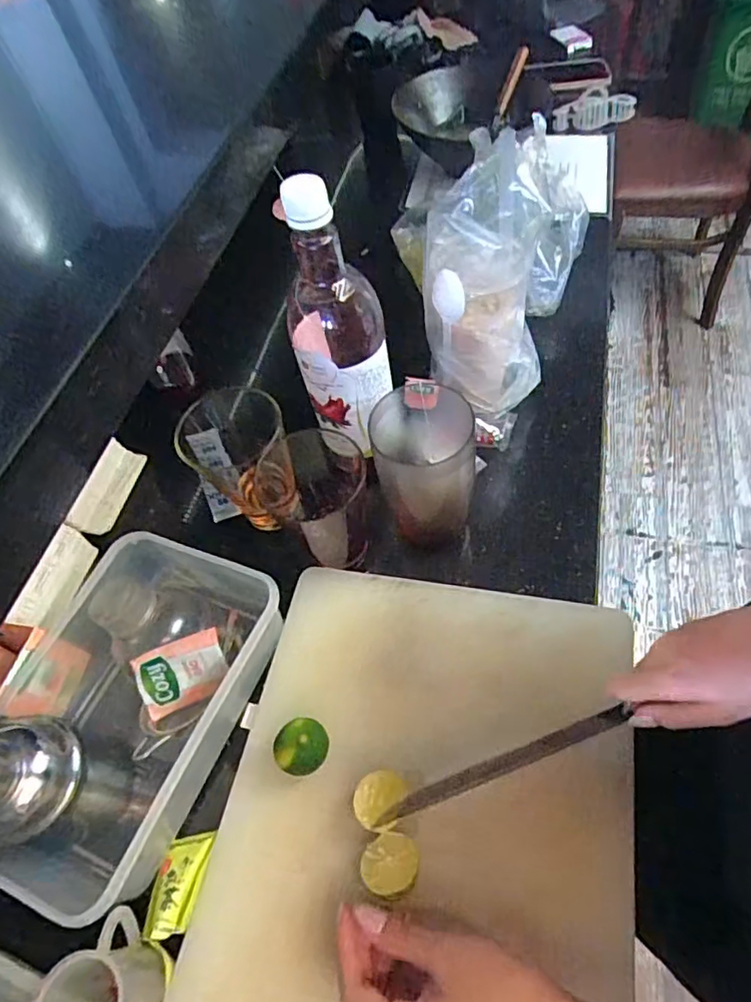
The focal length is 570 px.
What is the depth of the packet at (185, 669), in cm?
46.3
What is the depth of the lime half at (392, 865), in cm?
39.5
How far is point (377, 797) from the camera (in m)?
0.41
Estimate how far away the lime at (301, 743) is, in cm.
43.9
